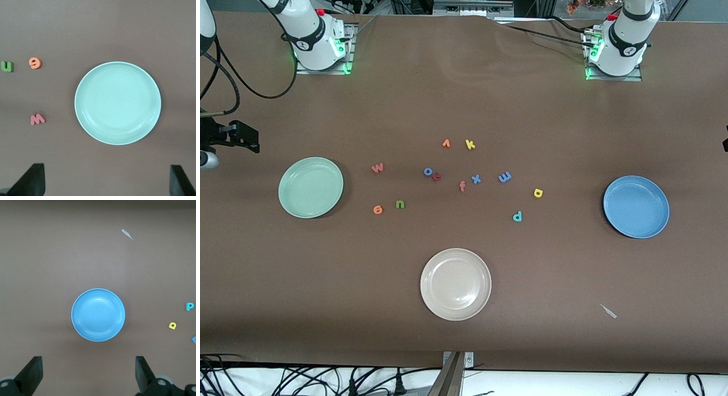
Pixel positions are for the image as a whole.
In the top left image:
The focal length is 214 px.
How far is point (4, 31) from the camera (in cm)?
48.8
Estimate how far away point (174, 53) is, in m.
0.486
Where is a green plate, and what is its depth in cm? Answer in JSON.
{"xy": [117, 102], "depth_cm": 51.0}
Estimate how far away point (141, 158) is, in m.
0.544
